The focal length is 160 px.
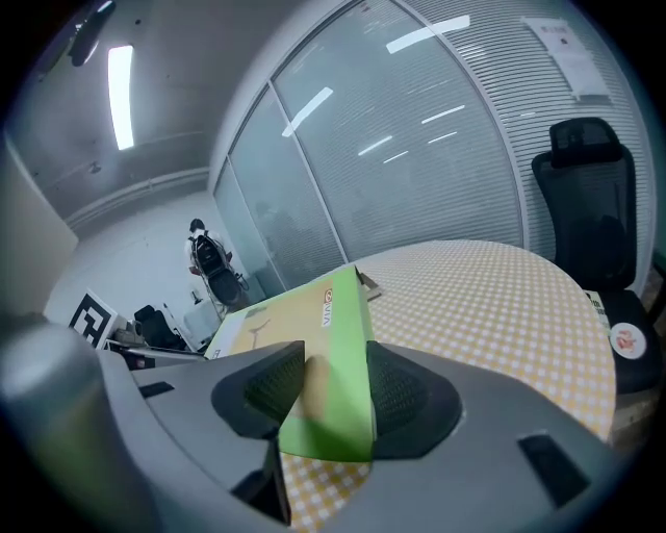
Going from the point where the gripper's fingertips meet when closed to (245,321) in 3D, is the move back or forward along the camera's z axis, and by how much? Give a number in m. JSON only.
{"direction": "forward", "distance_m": 0.081}

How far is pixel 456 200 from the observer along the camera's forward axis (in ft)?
2.01

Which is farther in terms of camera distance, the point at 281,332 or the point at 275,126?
the point at 275,126

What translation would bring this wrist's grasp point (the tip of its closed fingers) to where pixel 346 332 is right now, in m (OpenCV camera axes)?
(0.017, -0.002, 0.008)

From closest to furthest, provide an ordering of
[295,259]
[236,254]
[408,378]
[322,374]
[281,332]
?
[408,378] < [322,374] < [281,332] < [295,259] < [236,254]

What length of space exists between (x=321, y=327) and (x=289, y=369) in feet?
0.14

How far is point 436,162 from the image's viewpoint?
0.59 metres

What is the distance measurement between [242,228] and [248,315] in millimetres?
2179

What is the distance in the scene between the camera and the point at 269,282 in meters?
2.15

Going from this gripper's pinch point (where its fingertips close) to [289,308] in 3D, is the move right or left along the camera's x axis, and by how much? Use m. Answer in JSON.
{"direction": "left", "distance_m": 0.038}

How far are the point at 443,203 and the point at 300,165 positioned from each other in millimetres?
981

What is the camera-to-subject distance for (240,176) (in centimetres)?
151.8

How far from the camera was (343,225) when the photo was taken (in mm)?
1062

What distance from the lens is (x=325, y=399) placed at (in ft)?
0.28

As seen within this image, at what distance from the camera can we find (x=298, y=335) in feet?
0.42

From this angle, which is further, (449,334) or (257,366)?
(449,334)

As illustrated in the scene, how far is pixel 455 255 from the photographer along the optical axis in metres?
0.45

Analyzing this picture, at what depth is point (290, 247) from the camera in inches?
59.54

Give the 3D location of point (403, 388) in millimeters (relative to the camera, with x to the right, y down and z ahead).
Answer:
(35, 62, 63)

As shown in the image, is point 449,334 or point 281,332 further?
point 449,334

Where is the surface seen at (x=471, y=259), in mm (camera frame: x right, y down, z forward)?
(411, -17, 379)

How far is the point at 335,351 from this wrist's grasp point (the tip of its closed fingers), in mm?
14

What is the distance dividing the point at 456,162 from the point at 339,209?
72.4cm

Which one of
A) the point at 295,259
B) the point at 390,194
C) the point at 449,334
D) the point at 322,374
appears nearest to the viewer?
the point at 322,374

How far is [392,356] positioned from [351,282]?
0.256ft

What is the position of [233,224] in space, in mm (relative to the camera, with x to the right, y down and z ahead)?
(-1499, -619, 2098)

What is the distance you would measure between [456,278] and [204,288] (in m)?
3.05
